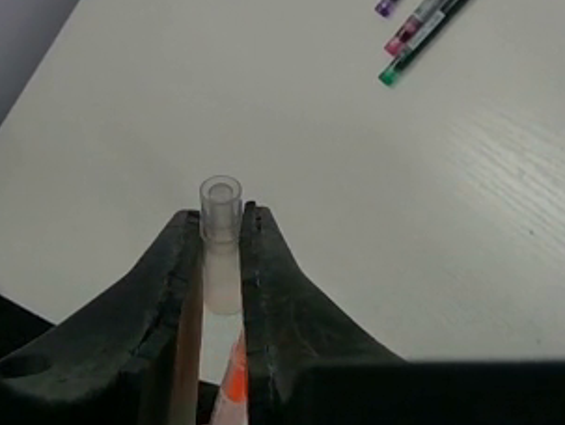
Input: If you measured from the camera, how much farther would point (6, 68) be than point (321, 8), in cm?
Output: approx. 23.7 centimetres
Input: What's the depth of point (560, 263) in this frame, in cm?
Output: approx. 39.1 centimetres
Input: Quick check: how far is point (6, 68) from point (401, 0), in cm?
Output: approx. 46.9 centimetres
